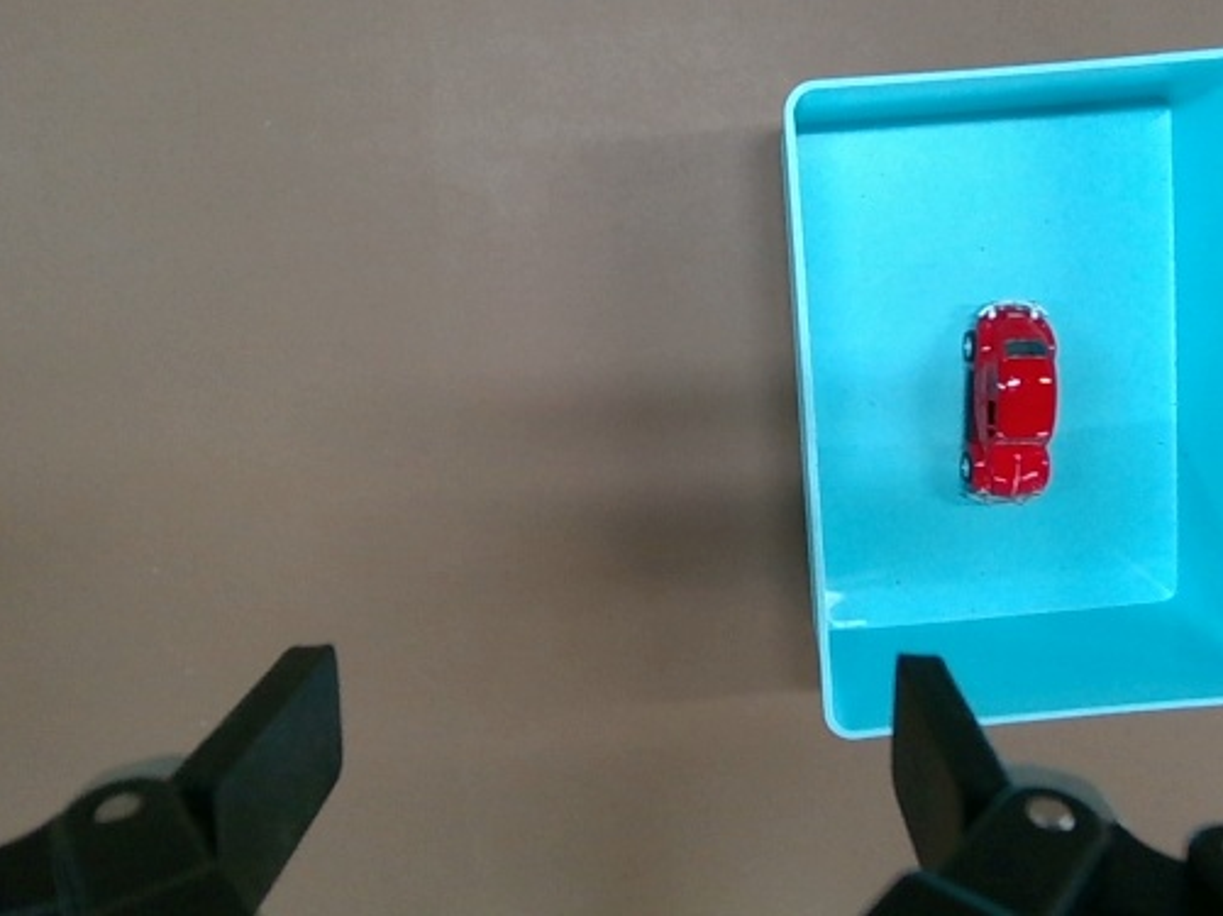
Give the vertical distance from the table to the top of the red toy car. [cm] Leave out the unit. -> 4.4
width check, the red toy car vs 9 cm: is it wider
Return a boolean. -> false
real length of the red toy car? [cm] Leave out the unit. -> 10.9
